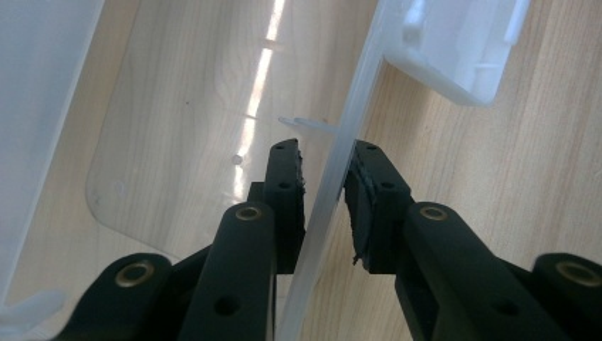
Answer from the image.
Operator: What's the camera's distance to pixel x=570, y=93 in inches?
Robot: ~6.0 in
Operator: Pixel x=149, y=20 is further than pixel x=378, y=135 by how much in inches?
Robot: ~1.5 in
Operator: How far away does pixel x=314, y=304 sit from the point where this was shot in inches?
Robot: ~7.0 in
